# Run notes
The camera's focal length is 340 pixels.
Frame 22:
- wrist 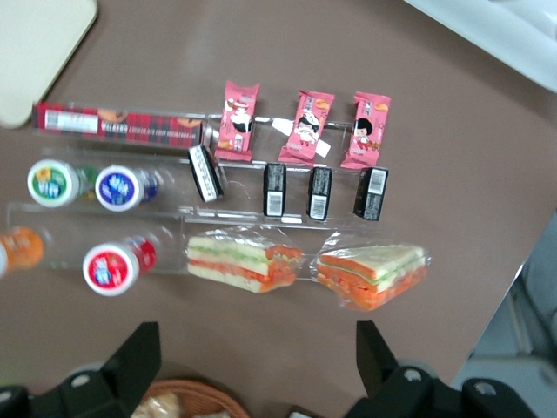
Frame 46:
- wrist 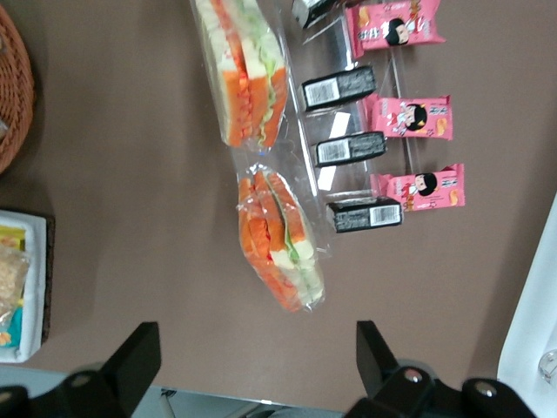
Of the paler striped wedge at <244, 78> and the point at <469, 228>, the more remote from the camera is the point at <469, 228>.
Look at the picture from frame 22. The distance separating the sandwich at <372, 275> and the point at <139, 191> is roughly 30.1 cm.
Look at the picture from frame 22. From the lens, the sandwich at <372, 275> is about 35.3 cm away.
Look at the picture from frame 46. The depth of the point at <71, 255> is 49.4 cm.
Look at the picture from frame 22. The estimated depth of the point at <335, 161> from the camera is 59.9 cm.
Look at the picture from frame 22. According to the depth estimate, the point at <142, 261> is 40.3 cm from the camera.
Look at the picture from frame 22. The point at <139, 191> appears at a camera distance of 42.5 cm.
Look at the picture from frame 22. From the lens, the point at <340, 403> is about 63.7 cm away.
